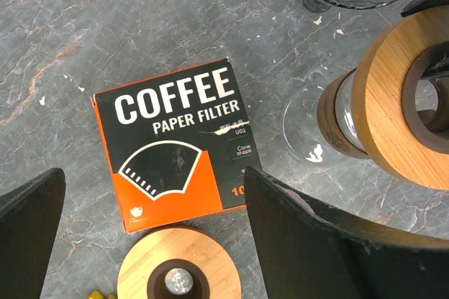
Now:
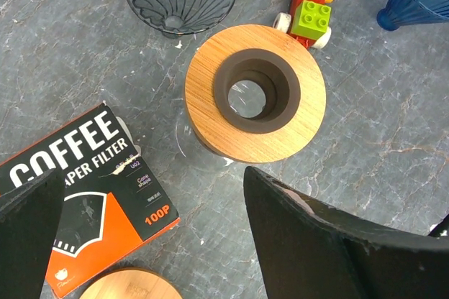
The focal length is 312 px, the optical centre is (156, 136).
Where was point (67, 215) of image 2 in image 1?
[157, 158]
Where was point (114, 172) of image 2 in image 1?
[216, 132]
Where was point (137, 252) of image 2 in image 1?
[208, 217]
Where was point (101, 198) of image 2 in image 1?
[195, 152]
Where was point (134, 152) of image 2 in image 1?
[245, 118]
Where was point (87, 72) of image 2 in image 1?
[211, 23]
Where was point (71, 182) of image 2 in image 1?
[171, 128]
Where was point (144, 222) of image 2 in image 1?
[231, 191]
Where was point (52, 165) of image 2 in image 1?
[157, 106]
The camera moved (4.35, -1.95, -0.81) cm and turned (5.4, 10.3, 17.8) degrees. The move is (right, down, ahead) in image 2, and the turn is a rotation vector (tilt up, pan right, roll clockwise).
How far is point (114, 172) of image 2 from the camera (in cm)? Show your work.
Match in image 1: (216, 132)
Lens distortion: small
Without the rotation = (216, 132) rotated by (-5.4, -10.3, -17.8) degrees = (161, 152)
Shift in x = 161 − 114 = 47 px
Pixels from centre = 161 − 156 = 5 px
Depth = (focal length × move right − pixels from centre × move ahead) ÷ shift = (312 × 4.35 − 5 × (-0.81)) ÷ 47 = (1357.2 − (-4.05)) ÷ 47 = 1361.25 ÷ 47 = 29.0 cm
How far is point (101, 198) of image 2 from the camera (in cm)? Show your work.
Match in image 1: (195, 152)
Lens distortion: small
Without the rotation = (195, 152) rotated by (-5.4, -10.3, -17.8) degrees = (147, 177)
Shift in x = 147 − 101 = 46 px
Pixels from centre = 147 − 156 = -9 px
Depth = (focal length × move right − pixels from centre × move ahead) ÷ shift = (312 × 4.35 − (-9) × (-0.81)) ÷ 46 = (1357.2 − 7.29) ÷ 46 = 1349.91 ÷ 46 = 29.3 cm
